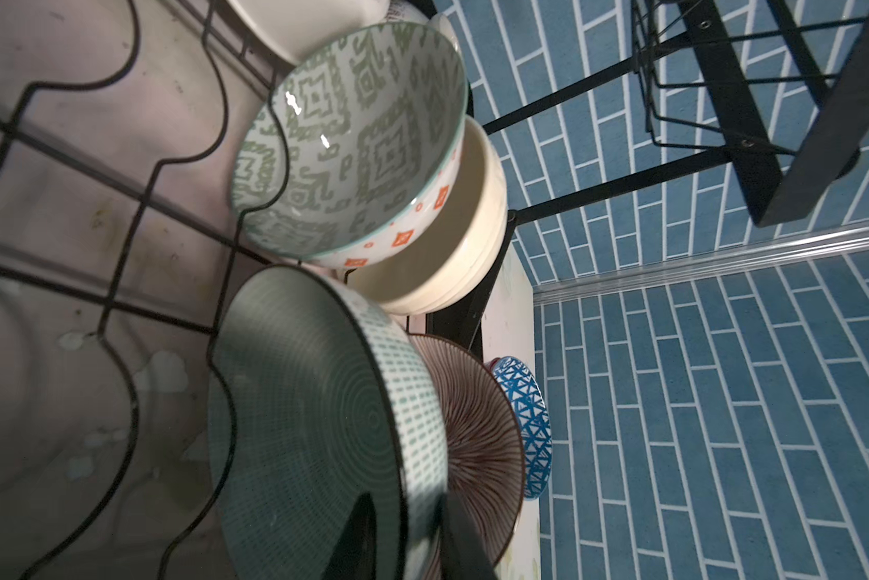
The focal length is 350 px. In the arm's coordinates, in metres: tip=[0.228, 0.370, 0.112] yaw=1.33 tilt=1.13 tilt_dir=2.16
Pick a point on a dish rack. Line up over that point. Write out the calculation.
Dish rack: pixel (782, 196)
Going straight down, the gripper lands at: (201, 474)
Error right in the picture ≈ 0.138 m
Error up in the picture ≈ 0.116 m
Picture right, in the arm's axes = (cos(yaw), sin(yaw)) = (cos(1.33), sin(1.33)) = (0.238, 0.971)
Picture up, in the arm's axes = (-sin(yaw), cos(yaw)) = (-0.971, 0.238)
Move = error right × picture right + error up × picture up = 0.138 × (0.238, 0.971) + 0.116 × (-0.971, 0.238) = (-0.080, 0.162) m
Target = tip + move = (0.228, 0.370) + (-0.080, 0.162) = (0.148, 0.532) m
Distance to move = √((-0.080)² + 0.162²) = 0.181 m
Lined up before the move (within 0.02 m)? 0.181 ≥ 0.02, so no
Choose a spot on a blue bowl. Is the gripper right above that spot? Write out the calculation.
Blue bowl: pixel (513, 375)
Going straight down, the gripper lands at: (201, 474)
Error right in the picture ≈ 0.282 m
Error up in the picture ≈ 0.057 m
Picture right, in the arm's axes = (cos(yaw), sin(yaw)) = (cos(1.33), sin(1.33)) = (0.238, 0.971)
Picture up, in the arm's axes = (-sin(yaw), cos(yaw)) = (-0.971, 0.238)
Move = error right × picture right + error up × picture up = 0.282 × (0.238, 0.971) + 0.057 × (-0.971, 0.238) = (0.012, 0.287) m
Target = tip + move = (0.228, 0.370) + (0.012, 0.287) = (0.240, 0.657) m
Distance to move = √(0.012² + 0.287²) = 0.287 m
Lined up (within 0.02 m)? 0.287 ≥ 0.02, so no
